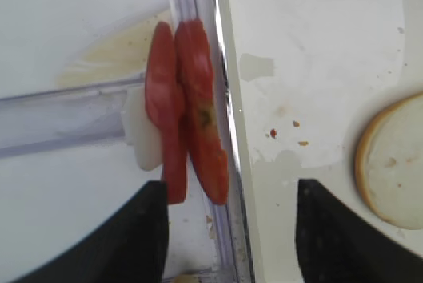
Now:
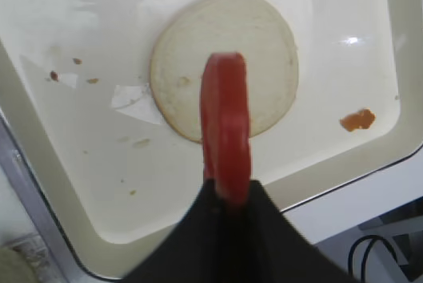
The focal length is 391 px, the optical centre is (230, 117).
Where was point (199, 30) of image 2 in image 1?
[419, 118]
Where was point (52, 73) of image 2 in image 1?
[272, 130]
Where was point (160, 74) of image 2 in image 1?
[373, 151]
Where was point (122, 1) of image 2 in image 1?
[350, 78]
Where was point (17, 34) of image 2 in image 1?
[255, 93]
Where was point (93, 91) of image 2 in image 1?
[301, 153]
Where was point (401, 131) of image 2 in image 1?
out of view
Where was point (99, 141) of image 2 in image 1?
[292, 197]
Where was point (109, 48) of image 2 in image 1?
[326, 117]
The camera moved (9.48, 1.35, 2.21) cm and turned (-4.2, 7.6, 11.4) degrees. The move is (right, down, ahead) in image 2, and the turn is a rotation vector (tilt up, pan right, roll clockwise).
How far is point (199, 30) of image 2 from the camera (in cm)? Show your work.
In image 1: (419, 118)
Lens distortion: small
Corrected for the turn = (419, 118) rotated by (4.2, -7.6, -11.4) degrees = (354, 59)
Disparity in x = 354 − 199 = 155 px
Pixels from centre = 354 − 230 = 124 px
Depth = (focal length × move right − pixels from centre × move ahead) / disparity = (391 × 9.48 − 124 × 2.21) / 155 = (3706.68 − 274.04) / 155 = 3432.64 / 155 = 22.1 cm
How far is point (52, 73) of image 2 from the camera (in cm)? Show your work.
In image 1: (272, 130)
Lens distortion: small
Corrected for the turn = (272, 130) rotated by (4.2, -7.6, -11.4) degrees = (219, 98)
Disparity in x = 219 − 52 = 167 px
Pixels from centre = 219 − 230 = -11 px
Depth = (focal length × move right − pixels from centre × move ahead) / disparity = (391 × 9.48 − (-11) × 2.21) / 167 = (3706.68 − (-24.31)) / 167 = 3730.99 / 167 = 22.3 cm
